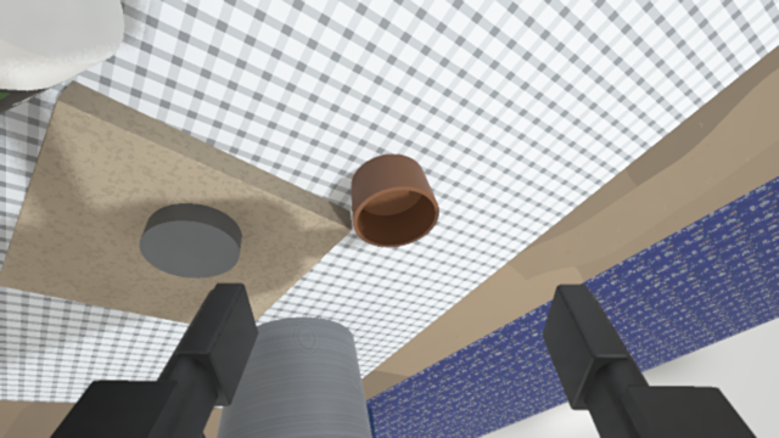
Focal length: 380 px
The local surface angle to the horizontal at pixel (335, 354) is 86°.
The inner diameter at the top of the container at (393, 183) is 3.7 cm.
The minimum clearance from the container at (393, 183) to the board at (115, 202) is 0.6 cm.
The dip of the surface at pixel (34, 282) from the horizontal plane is 0°.
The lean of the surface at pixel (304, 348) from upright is 4°.
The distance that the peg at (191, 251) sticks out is 1.1 cm.
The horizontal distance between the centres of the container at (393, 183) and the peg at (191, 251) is 9.3 cm.
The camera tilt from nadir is 48°.
